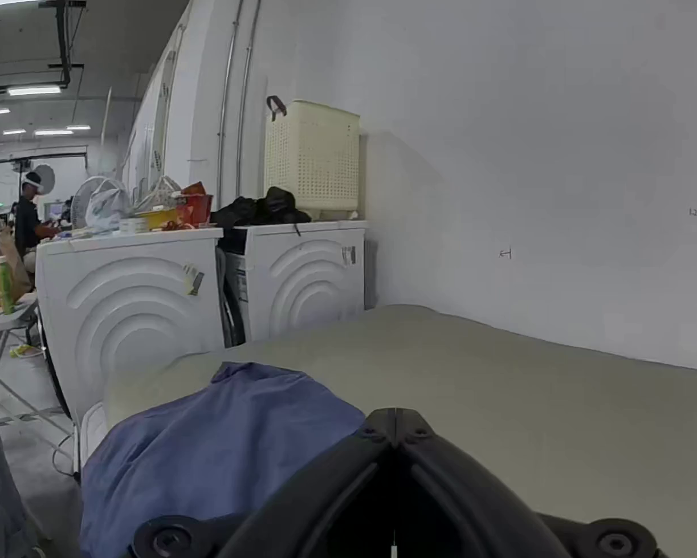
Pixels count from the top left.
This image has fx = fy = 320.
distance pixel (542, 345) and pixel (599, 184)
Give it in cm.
55.3
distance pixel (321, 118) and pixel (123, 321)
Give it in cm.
104.3
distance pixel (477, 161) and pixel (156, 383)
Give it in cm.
123.4
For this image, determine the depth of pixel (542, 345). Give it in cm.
87.7
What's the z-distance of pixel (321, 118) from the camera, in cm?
124.4
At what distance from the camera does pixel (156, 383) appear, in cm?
67.2
